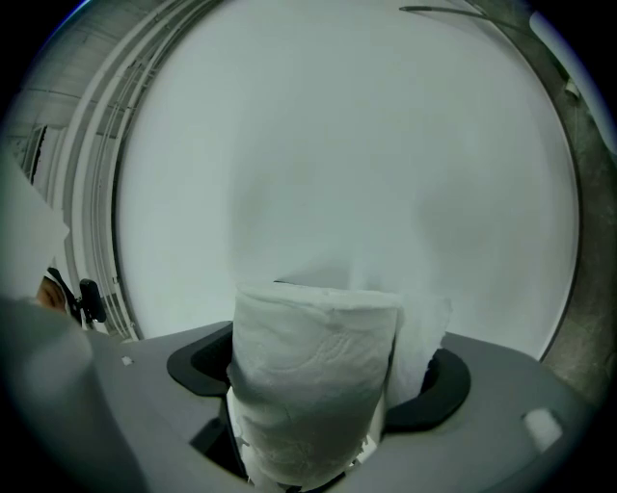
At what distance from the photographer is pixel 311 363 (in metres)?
0.049

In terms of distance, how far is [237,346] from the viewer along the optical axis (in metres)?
0.058

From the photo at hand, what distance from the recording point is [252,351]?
0.054 m
